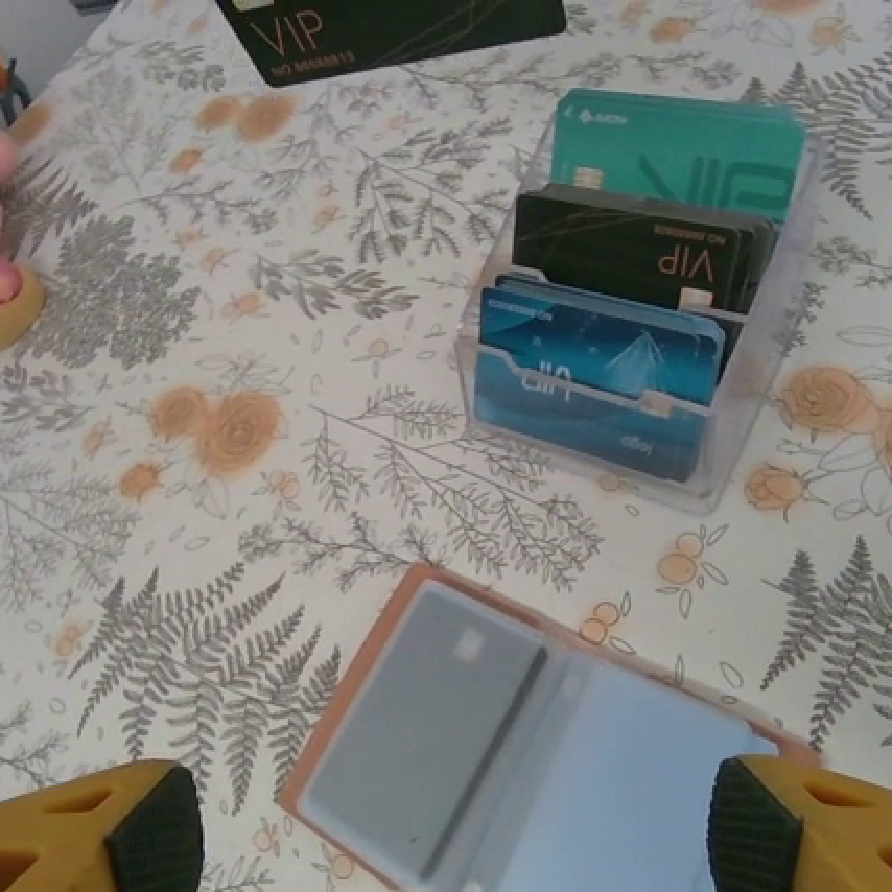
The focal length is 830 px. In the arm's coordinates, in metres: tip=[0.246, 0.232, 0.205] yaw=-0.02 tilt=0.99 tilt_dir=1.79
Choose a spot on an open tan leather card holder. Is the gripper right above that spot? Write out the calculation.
Open tan leather card holder: at (617, 803)
Where the gripper would land: (665, 878)
Offset right in the picture ≈ -0.012 m
Offset up in the picture ≈ 0.022 m
Picture right, in the arm's axes = (cos(yaw), sin(yaw)) = (cos(-0.02), sin(-0.02)) = (1.000, -0.020)
Picture up, in the arm's axes = (-sin(yaw), cos(yaw)) = (0.020, 1.000)
Move = offset right · picture right + offset up · picture up = -0.012 · (1.000, -0.020) + 0.022 · (0.020, 1.000) = (-0.012, 0.022) m
Goal = tip + move = (0.246, 0.232) + (-0.012, 0.022) = (0.234, 0.254) m
Distance to move = √((-0.012)² + 0.022²) = 0.025 m
Lined up (within 0.02 m)? 0.025 ≥ 0.02, so no
